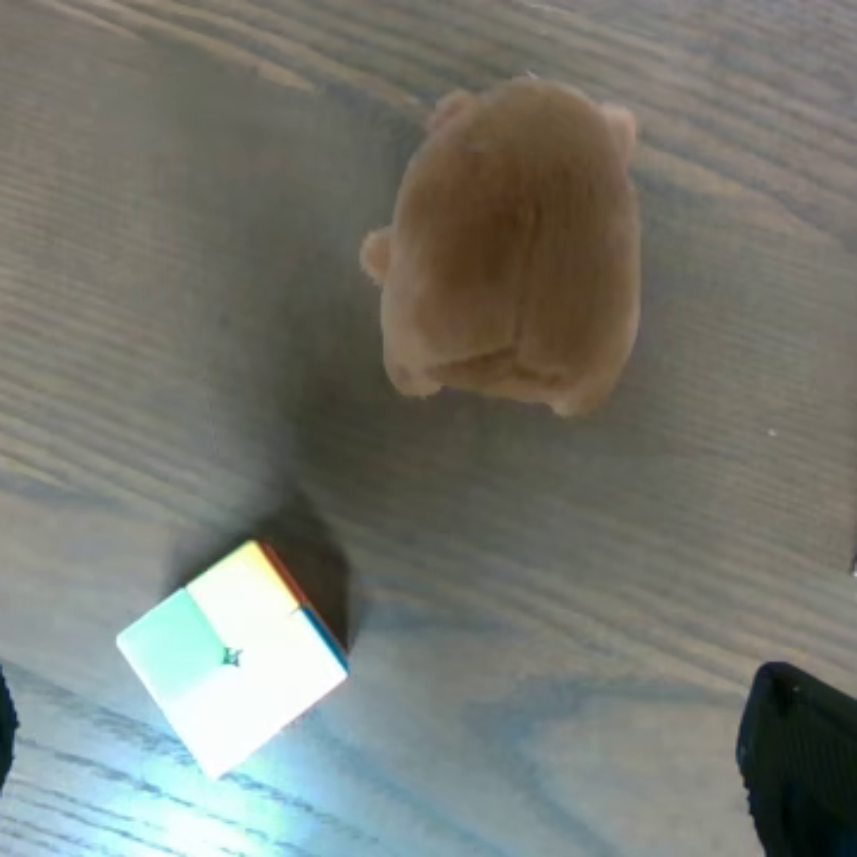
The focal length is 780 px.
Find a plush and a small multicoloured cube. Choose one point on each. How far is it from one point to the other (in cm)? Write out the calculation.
Plush: at (498, 263), depth: about 22.5 cm
Small multicoloured cube: at (234, 655), depth: about 22.3 cm
Difference across the image: about 13.7 cm
Depth difference = 22.5 - 22.3 = 0.2 cm
Straight-line distance = sqrt(difference across the image^2 + depth difference^2) = sqrt(13.7^2 + 0.2^2) = 13.7 cm
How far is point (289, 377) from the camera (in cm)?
29.2
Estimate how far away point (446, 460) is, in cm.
28.8
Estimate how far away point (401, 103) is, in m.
0.32
